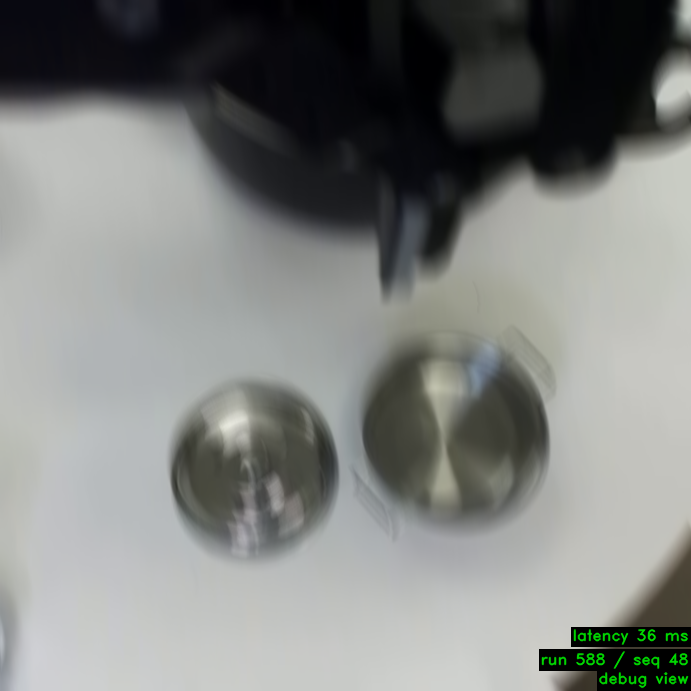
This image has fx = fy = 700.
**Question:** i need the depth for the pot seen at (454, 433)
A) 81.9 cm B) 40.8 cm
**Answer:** B) 40.8 cm

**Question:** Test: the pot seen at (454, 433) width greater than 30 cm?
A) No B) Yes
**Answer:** A) No

